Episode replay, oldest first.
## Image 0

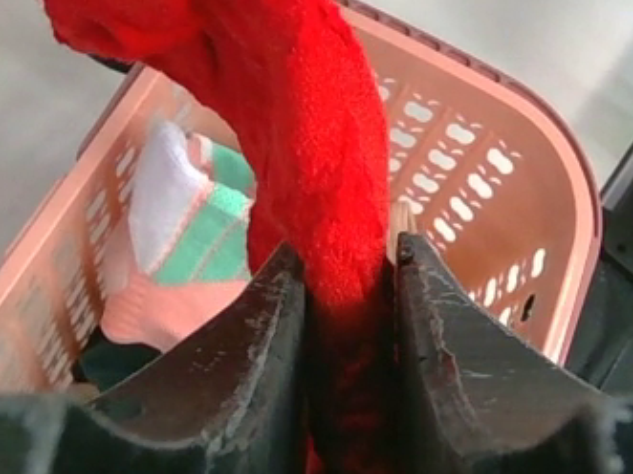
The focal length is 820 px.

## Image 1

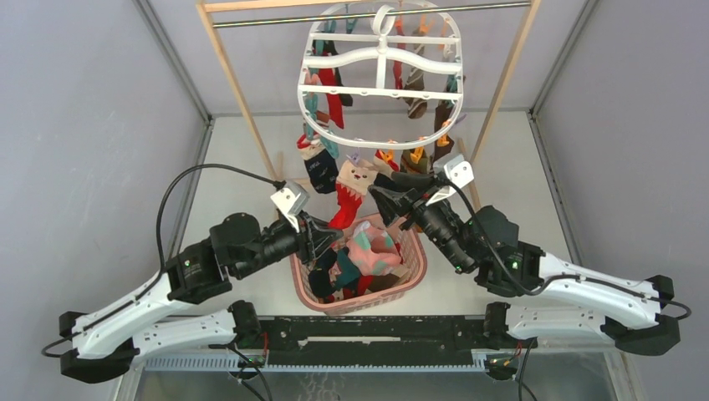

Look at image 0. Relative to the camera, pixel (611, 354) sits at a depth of 50.8 centimeters.
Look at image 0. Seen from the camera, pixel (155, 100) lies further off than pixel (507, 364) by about 24.5 centimeters.
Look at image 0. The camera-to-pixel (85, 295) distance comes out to 36.9 centimeters.
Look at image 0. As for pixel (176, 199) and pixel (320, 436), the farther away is pixel (176, 199).
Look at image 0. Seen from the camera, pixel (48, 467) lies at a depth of 3.4 centimeters.
